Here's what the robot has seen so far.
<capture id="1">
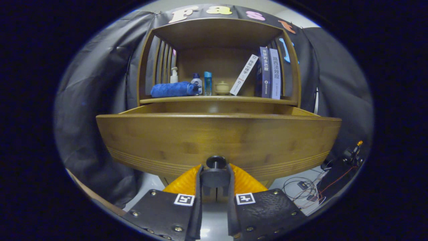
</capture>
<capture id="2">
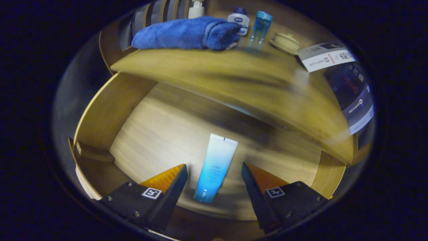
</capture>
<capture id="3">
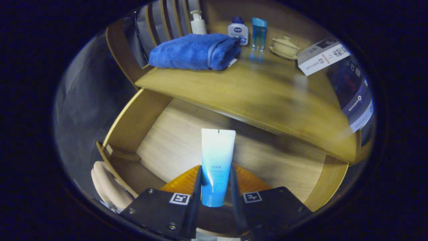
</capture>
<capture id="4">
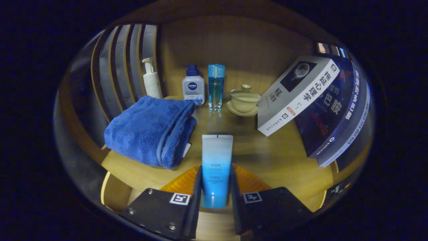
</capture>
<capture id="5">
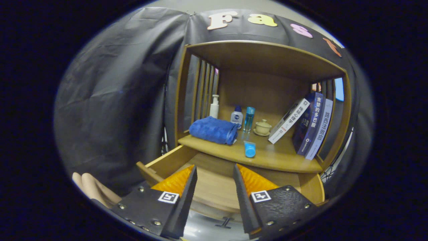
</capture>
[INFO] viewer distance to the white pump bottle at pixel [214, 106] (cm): 56.5
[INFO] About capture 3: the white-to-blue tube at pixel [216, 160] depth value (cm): 12.5
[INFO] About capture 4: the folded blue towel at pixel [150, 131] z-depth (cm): 14.7
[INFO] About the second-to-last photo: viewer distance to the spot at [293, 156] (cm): 18.3
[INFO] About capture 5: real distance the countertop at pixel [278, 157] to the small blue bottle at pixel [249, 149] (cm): 12.2
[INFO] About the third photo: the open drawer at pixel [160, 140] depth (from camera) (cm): 28.0
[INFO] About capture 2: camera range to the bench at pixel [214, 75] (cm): 8.1
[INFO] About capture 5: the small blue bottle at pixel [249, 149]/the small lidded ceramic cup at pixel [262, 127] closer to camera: small blue bottle
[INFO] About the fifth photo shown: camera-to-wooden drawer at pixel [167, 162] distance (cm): 31.9
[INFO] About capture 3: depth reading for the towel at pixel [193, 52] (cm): 13.8
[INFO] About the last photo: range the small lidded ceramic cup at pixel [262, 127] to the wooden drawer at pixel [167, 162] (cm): 43.9
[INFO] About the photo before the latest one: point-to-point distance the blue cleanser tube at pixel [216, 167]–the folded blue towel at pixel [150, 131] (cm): 11.5
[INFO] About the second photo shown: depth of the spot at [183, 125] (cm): 20.5
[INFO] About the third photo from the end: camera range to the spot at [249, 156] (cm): 23.3
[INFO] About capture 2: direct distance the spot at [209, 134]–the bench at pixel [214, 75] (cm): 13.6
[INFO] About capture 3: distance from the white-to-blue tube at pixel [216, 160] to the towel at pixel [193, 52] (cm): 18.9
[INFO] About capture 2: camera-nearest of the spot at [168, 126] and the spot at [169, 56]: spot at [169, 56]
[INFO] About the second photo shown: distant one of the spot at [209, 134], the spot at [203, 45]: spot at [209, 134]
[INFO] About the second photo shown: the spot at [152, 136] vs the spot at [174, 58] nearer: spot at [174, 58]
